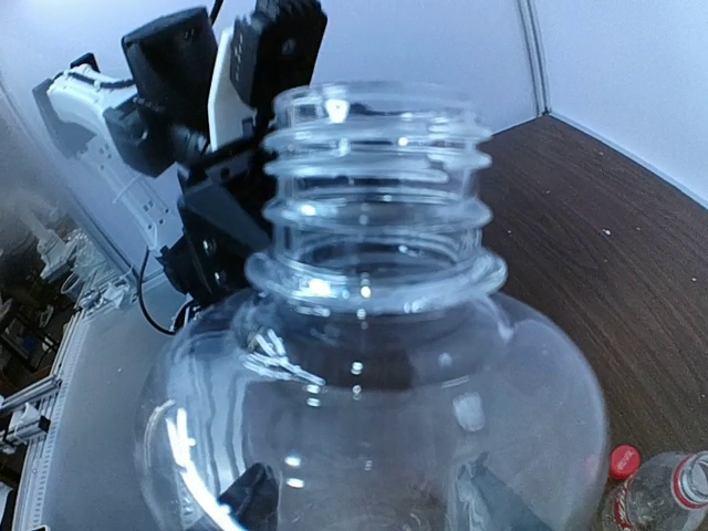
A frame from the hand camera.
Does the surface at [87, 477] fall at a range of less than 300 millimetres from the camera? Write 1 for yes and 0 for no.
0

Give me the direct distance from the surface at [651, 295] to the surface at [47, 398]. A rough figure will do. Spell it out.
one thousand eighty-five millimetres

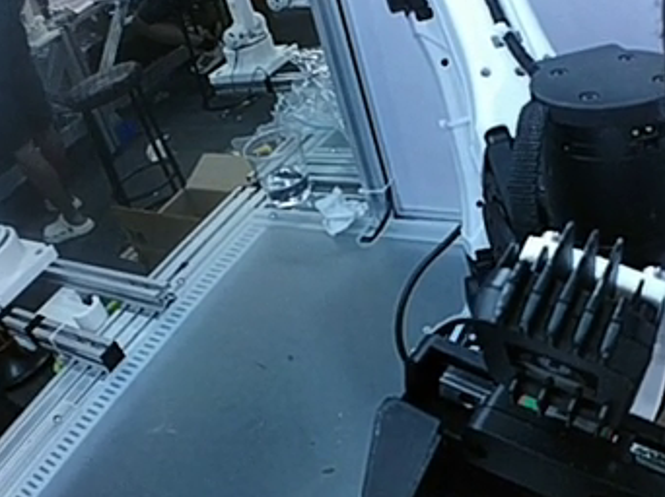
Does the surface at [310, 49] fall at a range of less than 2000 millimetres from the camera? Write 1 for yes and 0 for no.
1

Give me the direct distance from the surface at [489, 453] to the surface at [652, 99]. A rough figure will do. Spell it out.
one hundred sixteen millimetres

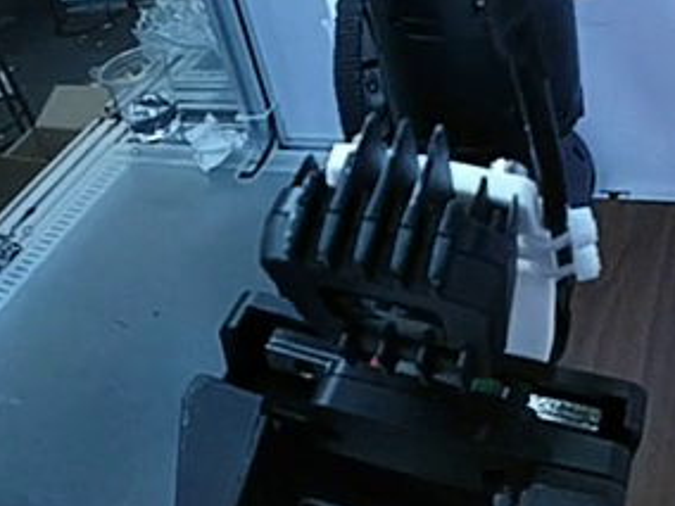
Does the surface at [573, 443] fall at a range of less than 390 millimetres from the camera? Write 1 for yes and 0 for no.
1

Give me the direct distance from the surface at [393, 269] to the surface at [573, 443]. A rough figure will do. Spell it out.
seventy-five millimetres

